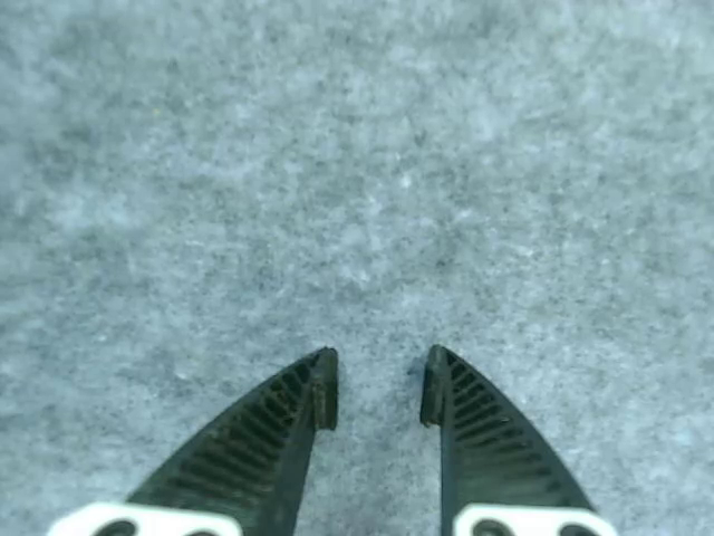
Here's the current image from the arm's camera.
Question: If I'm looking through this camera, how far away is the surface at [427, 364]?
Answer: It's roughly 11.6 centimetres from the lens.

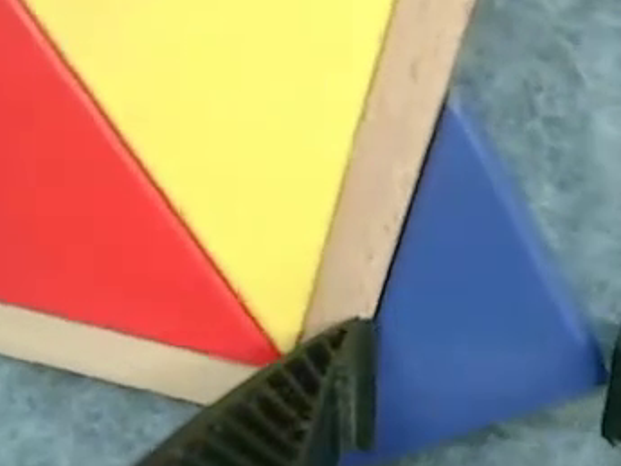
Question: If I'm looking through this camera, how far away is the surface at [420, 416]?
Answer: It's roughly 12.6 centimetres from the lens.

